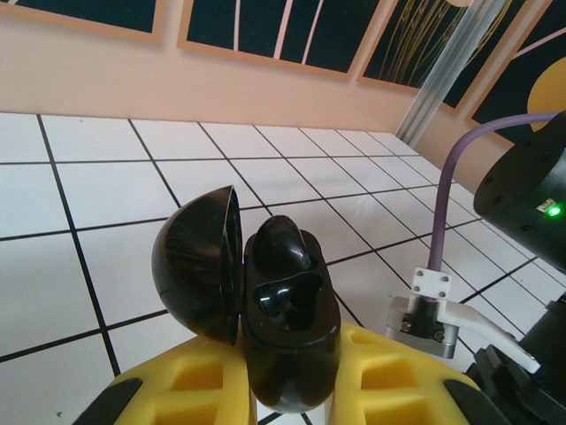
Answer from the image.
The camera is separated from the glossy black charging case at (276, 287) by 3.0 inches.
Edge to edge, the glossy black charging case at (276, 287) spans 1.8 inches.
